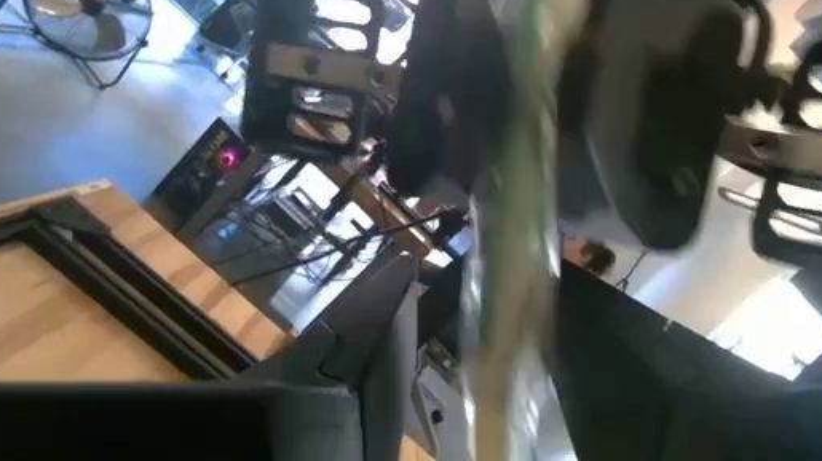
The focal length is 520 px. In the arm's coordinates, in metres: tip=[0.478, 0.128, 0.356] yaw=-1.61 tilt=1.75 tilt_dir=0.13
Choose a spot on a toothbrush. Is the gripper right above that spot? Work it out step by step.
Toothbrush: at (482, 350)
Where the gripper would land: (486, 268)
Error right in the picture ≈ 0.005 m
Error up in the picture ≈ -0.020 m
Picture right, in the arm's axes = (cos(yaw), sin(yaw)) = (cos(-1.61), sin(-1.61)) = (-0.039, -0.999)
Picture up, in the arm's axes = (-sin(yaw), cos(yaw)) = (0.999, -0.039)
Move = error right × picture right + error up × picture up = 0.005 × (-0.039, -0.999) + (-0.020) × (0.999, -0.039) = (-0.020, -0.004) m
Target = tip + move = (0.478, 0.128) + (-0.020, -0.004) = (0.458, 0.124) m
Length of the move = √((-0.020)² + (-0.004)²) = 0.02040 m
Lined up (within 0.02 m)? 0.02040 ≥ 0.02, so no
